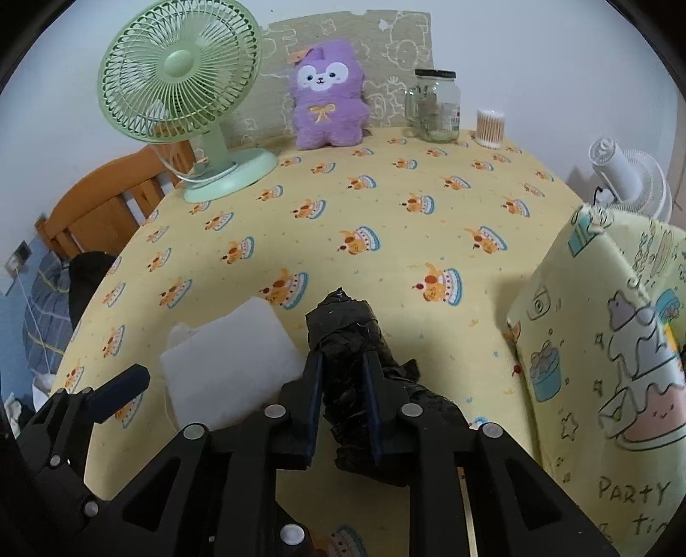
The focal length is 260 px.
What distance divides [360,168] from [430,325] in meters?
0.26

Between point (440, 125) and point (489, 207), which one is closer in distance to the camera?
point (489, 207)

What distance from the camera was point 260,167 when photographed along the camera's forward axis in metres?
0.37

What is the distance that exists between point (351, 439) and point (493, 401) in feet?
0.28

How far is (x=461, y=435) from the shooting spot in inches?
2.82

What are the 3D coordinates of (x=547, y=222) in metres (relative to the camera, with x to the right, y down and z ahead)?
(0.231, -0.080, 0.221)

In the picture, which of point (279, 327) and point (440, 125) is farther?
point (440, 125)

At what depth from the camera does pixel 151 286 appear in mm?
232

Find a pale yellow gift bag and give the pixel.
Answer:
(608,363)

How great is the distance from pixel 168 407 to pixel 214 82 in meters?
0.34

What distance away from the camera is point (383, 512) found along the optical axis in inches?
3.79

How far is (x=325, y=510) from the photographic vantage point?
0.10m

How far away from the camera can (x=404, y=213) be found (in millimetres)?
250

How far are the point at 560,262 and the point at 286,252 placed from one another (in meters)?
0.21

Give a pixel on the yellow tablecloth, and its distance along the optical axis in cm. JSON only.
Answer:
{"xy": [386, 239], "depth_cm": 22.6}

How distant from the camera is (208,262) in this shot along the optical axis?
0.24 meters

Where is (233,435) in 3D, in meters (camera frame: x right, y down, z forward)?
(-0.035, 0.045, 0.071)

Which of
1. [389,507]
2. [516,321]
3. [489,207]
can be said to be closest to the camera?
[389,507]

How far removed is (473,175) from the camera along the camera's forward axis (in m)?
0.30
